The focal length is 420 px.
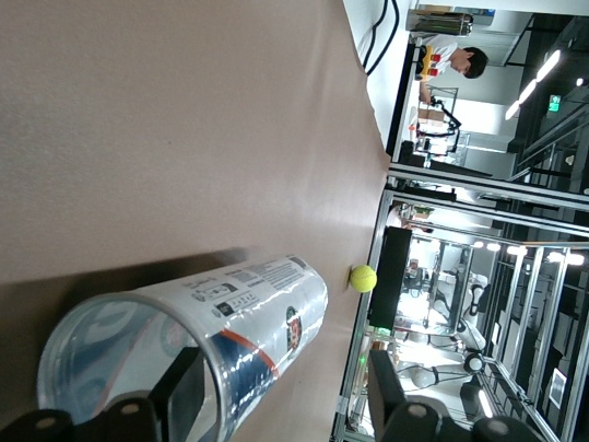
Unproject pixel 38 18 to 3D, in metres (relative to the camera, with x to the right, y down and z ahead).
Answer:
(-0.081, -0.064, 0.137)

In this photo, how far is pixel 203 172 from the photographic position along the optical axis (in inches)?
10.15

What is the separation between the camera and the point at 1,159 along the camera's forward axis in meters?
0.134

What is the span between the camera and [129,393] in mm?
206

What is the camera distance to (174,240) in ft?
0.787

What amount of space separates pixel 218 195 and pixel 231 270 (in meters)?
0.068

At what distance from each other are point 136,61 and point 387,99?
101.6cm

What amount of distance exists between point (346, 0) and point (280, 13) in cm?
23.0

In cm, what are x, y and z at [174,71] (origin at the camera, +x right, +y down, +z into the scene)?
(-5.9, -7.3, 21.0)

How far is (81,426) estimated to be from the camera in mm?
114

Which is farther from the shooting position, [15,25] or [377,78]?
[377,78]

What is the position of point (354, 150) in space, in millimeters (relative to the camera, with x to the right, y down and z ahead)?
(109, -127, 763)

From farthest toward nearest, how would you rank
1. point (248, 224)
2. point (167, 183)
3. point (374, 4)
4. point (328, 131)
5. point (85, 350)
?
point (374, 4) → point (328, 131) → point (248, 224) → point (167, 183) → point (85, 350)

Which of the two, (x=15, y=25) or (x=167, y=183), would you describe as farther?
(x=167, y=183)

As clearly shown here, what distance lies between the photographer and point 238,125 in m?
0.290

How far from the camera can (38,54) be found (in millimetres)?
140

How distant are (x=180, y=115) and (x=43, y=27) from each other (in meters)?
0.086

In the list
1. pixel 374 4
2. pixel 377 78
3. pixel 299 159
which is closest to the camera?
pixel 299 159

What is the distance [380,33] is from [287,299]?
0.700 metres

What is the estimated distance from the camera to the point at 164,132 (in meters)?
0.212

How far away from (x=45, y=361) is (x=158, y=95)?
123 millimetres

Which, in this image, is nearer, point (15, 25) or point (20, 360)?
point (15, 25)

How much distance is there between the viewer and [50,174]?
15.3 cm
